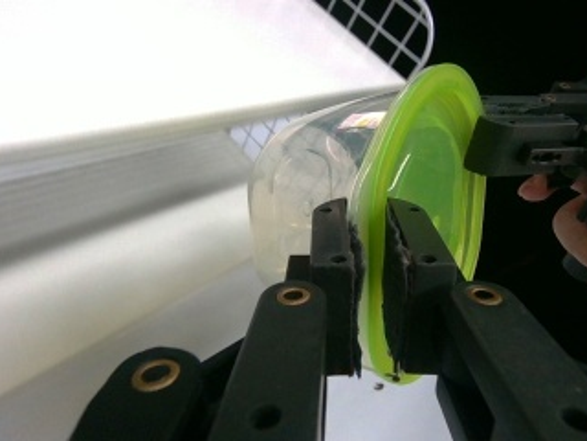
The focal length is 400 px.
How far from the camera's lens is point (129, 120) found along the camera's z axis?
15.7 cm

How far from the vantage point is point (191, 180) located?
1.354ft

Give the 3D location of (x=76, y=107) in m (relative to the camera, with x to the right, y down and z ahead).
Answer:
(-0.078, -0.041, 0.150)

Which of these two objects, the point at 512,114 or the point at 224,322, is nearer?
the point at 512,114

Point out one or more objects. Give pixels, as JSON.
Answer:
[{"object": "clear container", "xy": [307, 197]}]

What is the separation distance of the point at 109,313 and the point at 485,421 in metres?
0.288

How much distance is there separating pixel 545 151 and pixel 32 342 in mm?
308

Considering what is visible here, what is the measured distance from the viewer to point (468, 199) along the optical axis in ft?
0.538

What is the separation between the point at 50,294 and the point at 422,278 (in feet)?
0.953

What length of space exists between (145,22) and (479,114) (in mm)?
171

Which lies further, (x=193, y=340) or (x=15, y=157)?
(x=193, y=340)

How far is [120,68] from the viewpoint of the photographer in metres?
0.176

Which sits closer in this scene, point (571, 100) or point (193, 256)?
point (571, 100)

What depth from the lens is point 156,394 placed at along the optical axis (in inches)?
2.11

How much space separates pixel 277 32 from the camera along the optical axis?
276mm

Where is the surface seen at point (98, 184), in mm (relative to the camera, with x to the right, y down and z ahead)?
(-170, -31, 364)

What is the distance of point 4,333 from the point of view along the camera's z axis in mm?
263

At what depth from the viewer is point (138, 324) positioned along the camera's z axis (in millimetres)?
305
